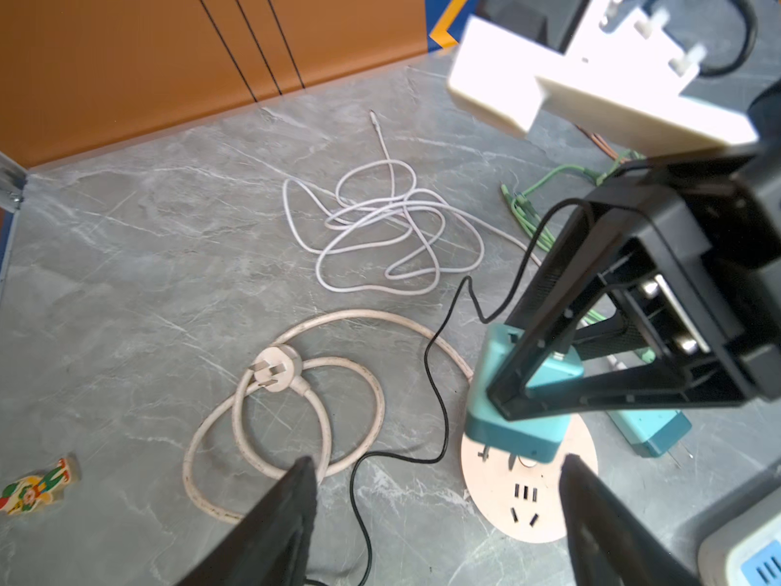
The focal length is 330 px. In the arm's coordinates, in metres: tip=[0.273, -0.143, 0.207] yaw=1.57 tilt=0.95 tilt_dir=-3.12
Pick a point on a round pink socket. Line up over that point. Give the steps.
Round pink socket: pixel (530, 507)
Going straight down, the gripper lands at: (443, 473)
Error right in the picture ~ 0.062 m
Error up in the picture ~ -0.020 m
Picture right, in the arm's axes = (cos(yaw), sin(yaw)) = (cos(1.57), sin(1.57)) = (0.001, 1.000)
Picture up, in the arm's axes = (-sin(yaw), cos(yaw)) = (-1.000, 0.001)
Move = error right * picture right + error up * picture up = 0.062 * (0.001, 1.000) + (-0.020) * (-1.000, 0.001) = (0.020, 0.062) m
Target = tip + move = (0.273, -0.143) + (0.020, 0.062) = (0.293, -0.081) m
Length of the move = sqrt(0.020**2 + 0.062**2) = 0.065 m
Lined up before moving (within 0.02 m)? 0.065 >= 0.02, so no
